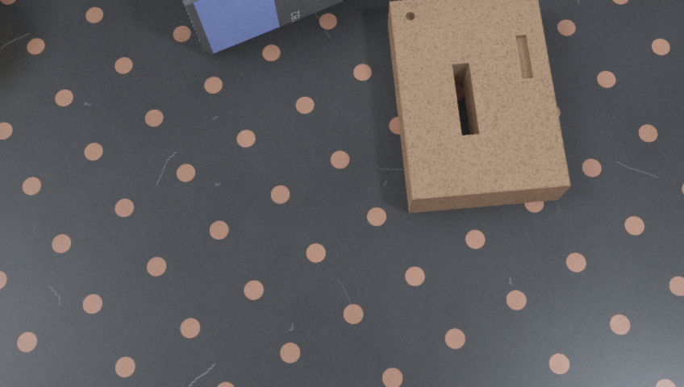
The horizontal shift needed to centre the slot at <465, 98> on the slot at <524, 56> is 3.3 cm.
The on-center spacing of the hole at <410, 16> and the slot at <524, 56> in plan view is 5.4 cm.
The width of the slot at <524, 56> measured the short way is 0.5 cm.
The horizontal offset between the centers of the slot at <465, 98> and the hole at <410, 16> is 4.7 cm.
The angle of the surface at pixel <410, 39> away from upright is 90°.
